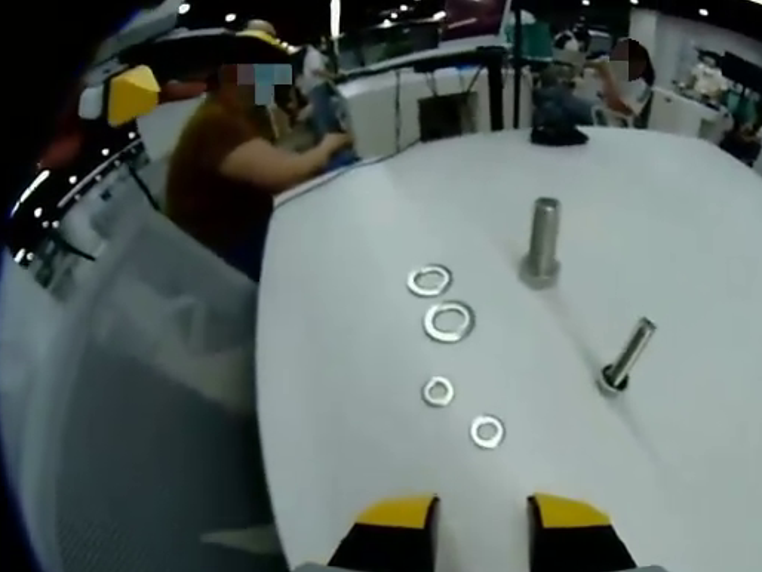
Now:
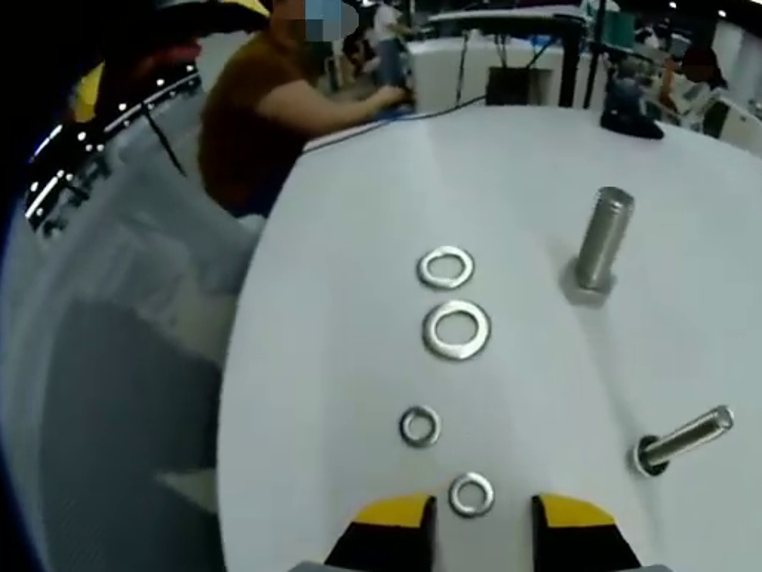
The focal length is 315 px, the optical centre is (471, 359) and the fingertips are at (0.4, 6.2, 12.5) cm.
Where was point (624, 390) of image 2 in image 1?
[586, 339]
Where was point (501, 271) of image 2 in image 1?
[473, 274]
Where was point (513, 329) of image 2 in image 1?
[490, 316]
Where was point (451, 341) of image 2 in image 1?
[447, 329]
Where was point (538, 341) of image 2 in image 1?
[511, 319]
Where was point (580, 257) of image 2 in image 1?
[530, 252]
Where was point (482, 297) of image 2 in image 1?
[462, 296]
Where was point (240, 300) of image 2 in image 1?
[257, 336]
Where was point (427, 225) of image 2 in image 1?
[404, 249]
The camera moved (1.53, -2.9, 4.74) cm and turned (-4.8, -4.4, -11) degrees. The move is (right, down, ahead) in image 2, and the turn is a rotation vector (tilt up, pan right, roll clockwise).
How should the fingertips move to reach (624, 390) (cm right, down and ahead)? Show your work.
Same point in image 1: (586, 339)
Lens distortion: small
Corrected for the turn = (586, 339) rotated by (4.8, 4.4, 11) degrees = (619, 337)
Parallax in y = 337 − 390 = -53 px
Pixels from centre = 337 − 359 = -22 px
Depth = (focal length × move down − pixels from centre × move ahead) / parallax = (315 × (-2.9) − (-22) × 4.74) / (-53) = (-913.5 − (-104.28)) / (-53) = -809.22 / (-53) = 15.3 cm
Right of the camera ≈ 8.1 cm
Down from the camera ≈ 1.6 cm
From the fingertips = (right, down, depth) − fingertips = (8.1, 1.6, 15.3) − (0.4, 6.2, 12.5) = (7.7, -4.6, 2.8) cm
Would the fingertips close on that exact spot? no
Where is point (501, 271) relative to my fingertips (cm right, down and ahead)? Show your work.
Same point in image 1: (473, 274)
Lens distortion: small
Corrected for the turn = (473, 274) rotated by (4.8, 4.4, 11) degrees = (517, 249)
Parallax in y = 249 − 271 = -22 px
Pixels from centre = 249 − 359 = -110 px
Depth = (focal length × move down − pixels from centre × move ahead) / parallax = (315 × (-2.9) − (-110) × 4.74) / (-22) = (-913.5 − (-521.4)) / (-22) = -392.1 / (-22) = 17.8 cm
Right of the camera = (x − centre x) × depth / focal length = (501 − 471) × 17.8 / 315 = 1.7 cm
Down from the camera = (y − centre y) × depth / focal length = (271 − 359) × 17.8 / 315 = -5.0 cm
From the fingertips = (right, down, depth) − fingertips = (1.7, -5.0, 17.8) − (0.4, 6.2, 12.5) = (1.3, -11.2, 5.3) cm
Would the fingertips close on that exact spot? no
